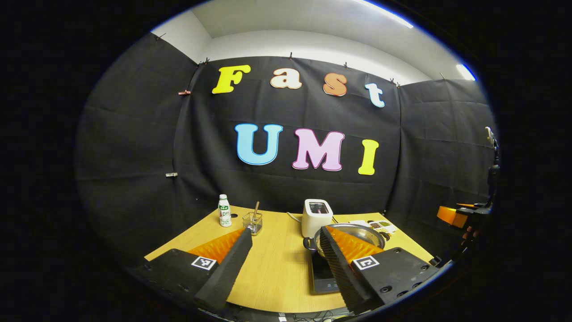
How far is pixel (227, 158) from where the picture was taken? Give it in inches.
38.2 in.
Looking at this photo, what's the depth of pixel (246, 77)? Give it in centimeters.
92.9 cm.
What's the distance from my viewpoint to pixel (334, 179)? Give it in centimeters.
100.4 cm.
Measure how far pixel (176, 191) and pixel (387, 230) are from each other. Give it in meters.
1.444 m.
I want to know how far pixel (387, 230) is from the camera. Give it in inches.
21.7 in.
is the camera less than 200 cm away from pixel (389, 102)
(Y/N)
Y.
